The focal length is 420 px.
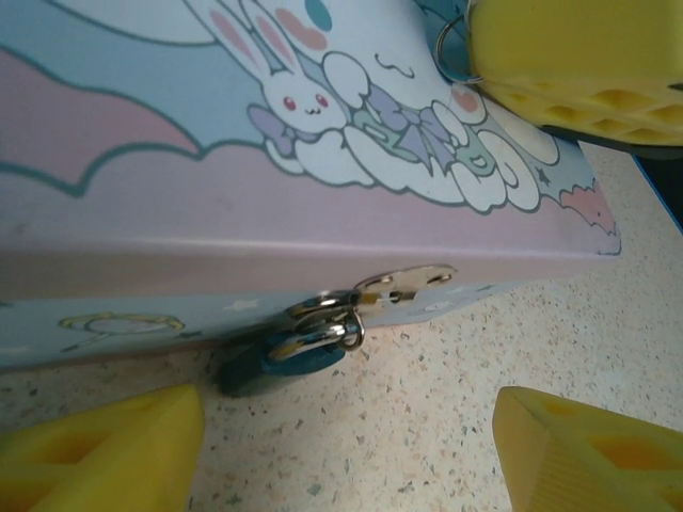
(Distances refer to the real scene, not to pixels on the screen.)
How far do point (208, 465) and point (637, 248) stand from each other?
0.414 metres

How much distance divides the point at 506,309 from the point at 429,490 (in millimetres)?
101

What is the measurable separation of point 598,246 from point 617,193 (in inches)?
14.45

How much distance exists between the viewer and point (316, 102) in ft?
0.201

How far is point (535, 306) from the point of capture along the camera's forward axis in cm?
22.5

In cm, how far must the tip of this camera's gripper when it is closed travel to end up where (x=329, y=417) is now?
3.7

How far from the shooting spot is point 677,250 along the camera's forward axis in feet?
1.494

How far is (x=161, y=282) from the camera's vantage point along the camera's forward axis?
0.048 m

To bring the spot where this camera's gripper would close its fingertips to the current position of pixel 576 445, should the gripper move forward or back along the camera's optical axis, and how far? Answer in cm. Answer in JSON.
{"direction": "back", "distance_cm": 2.8}

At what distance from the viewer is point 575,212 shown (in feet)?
0.347

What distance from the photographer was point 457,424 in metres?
0.156

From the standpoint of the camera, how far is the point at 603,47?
74 millimetres

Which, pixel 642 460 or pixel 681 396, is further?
pixel 681 396

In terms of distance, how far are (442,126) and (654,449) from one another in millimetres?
66

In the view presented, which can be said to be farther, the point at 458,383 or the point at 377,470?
the point at 458,383

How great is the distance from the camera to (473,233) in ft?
0.240

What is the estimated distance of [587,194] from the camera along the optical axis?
0.117 meters

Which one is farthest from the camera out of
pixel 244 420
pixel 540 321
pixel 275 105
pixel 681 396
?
pixel 681 396

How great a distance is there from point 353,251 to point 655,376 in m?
0.325

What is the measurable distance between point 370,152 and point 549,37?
4.5 cm

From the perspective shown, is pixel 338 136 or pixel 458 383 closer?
pixel 338 136

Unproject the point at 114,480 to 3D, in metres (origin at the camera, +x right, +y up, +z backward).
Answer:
(-0.033, -0.033, -0.060)

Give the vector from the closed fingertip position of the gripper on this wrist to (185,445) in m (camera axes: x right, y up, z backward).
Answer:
(-0.034, -0.005, 0.008)

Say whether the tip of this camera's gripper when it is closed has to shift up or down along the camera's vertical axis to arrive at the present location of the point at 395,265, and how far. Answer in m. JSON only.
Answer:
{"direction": "up", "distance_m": 0.033}

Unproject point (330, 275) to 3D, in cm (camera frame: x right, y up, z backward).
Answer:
(-0.2, -0.3, -6.2)

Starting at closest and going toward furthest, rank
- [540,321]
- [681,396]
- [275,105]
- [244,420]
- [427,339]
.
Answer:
[275,105]
[244,420]
[427,339]
[540,321]
[681,396]

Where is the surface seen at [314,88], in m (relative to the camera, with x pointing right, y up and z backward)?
(-0.004, 0.025, -0.062)
